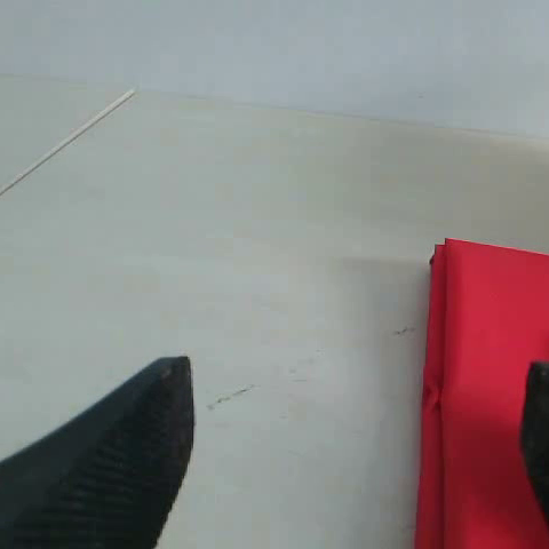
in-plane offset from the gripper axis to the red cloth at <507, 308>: Right by 4 inches and down by 4 inches
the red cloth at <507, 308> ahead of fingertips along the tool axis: 9 inches
